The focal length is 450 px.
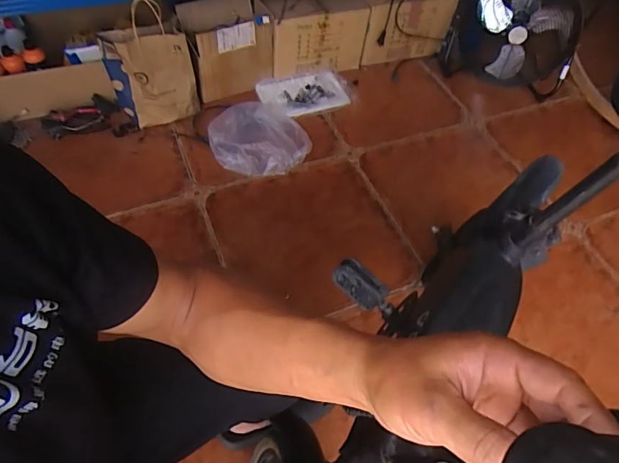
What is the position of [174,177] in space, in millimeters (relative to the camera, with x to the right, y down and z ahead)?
(-390, -155, 1285)

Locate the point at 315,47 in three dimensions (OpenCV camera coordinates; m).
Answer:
(0.021, -0.619, 1.496)

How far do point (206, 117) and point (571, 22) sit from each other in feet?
4.085

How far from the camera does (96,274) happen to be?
289mm

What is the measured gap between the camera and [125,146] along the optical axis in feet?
4.306

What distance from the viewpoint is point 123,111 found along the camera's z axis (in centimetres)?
132.1

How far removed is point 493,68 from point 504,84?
0.098 m

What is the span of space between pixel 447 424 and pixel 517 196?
796 mm

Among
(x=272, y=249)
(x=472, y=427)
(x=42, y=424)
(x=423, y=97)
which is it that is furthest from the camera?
(x=423, y=97)

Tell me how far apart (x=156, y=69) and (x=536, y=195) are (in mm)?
1061

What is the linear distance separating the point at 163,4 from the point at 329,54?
1.852 ft

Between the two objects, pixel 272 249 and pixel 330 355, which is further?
pixel 272 249

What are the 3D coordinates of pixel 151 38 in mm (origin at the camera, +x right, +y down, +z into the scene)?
(-432, -526, 1215)

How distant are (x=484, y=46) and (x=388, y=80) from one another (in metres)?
0.367

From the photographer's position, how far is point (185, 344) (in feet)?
1.228

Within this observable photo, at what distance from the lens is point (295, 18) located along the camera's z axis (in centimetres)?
138.5

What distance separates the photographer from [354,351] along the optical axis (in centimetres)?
27.7

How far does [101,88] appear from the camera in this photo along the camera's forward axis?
1.291 metres

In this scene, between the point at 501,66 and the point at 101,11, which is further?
the point at 501,66

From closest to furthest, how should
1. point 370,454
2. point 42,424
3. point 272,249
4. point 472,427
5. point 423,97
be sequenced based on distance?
point 472,427 < point 42,424 < point 370,454 < point 272,249 < point 423,97

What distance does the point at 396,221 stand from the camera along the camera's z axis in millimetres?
1296

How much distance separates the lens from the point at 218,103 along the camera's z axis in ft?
4.648

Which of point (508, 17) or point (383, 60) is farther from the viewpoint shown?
point (383, 60)
